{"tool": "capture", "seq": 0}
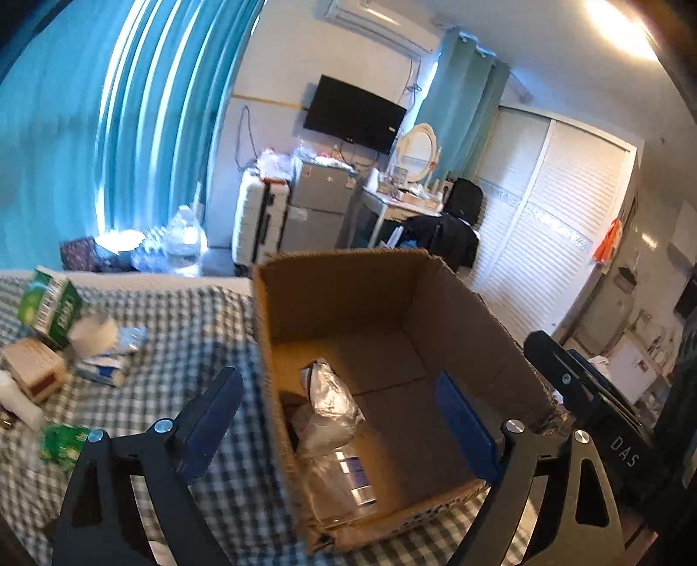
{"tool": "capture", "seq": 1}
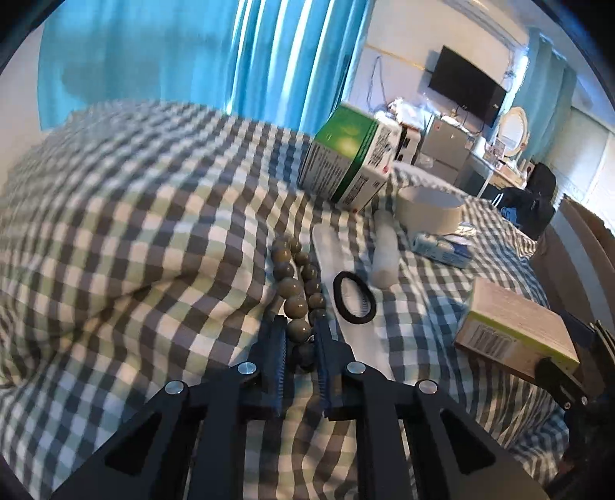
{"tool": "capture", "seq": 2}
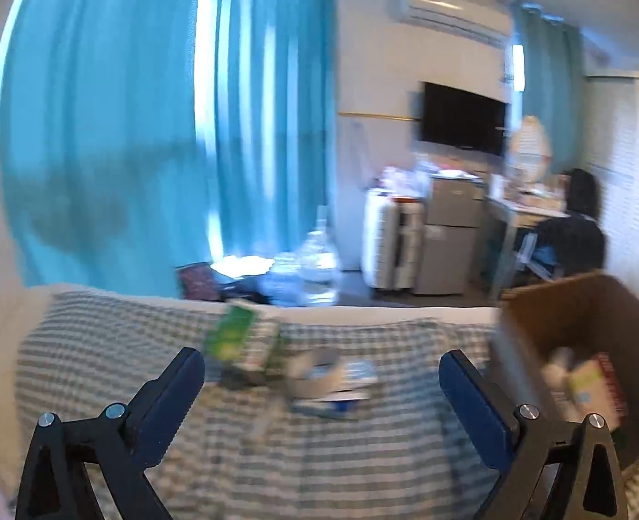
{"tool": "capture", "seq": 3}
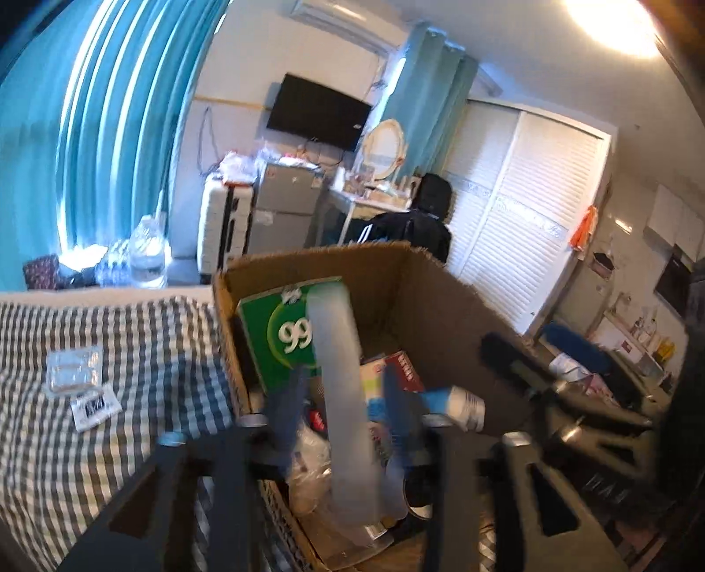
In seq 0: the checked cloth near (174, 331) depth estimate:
34.2 centimeters.
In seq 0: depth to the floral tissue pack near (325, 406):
19.7 centimeters.
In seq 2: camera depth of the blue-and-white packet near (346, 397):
33.5 centimeters.
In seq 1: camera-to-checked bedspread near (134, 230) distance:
8.7 centimeters.
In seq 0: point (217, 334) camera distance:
35.6 centimeters.
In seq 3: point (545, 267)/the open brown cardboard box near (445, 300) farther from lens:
Point (545, 267).
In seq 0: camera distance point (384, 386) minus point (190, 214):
-99.0 centimeters.
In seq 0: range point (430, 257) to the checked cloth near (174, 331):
37.8 centimeters.
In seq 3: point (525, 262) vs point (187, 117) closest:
Point (187, 117).
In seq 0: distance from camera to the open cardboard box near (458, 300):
29.7 centimeters.
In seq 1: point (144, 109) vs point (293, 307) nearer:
Point (293, 307).
